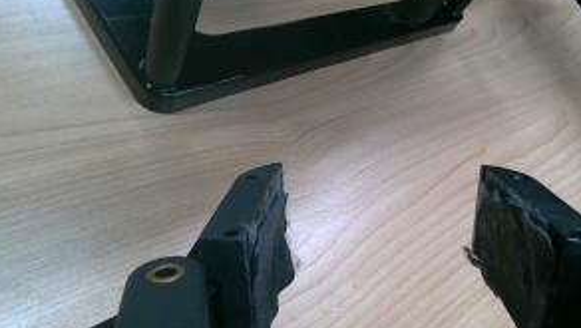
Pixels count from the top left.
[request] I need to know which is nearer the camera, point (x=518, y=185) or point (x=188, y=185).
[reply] point (x=518, y=185)
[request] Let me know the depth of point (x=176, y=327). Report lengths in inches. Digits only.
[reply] 2.4
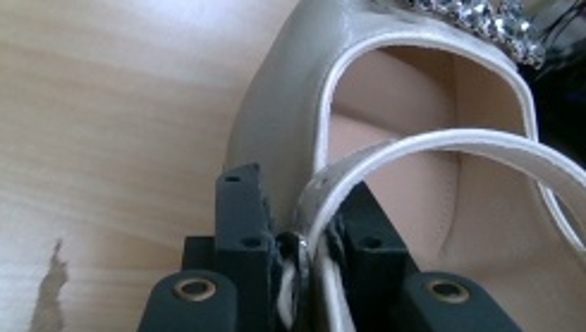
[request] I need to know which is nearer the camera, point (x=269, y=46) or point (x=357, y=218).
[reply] point (x=357, y=218)
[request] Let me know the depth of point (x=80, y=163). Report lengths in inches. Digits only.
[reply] 6.8
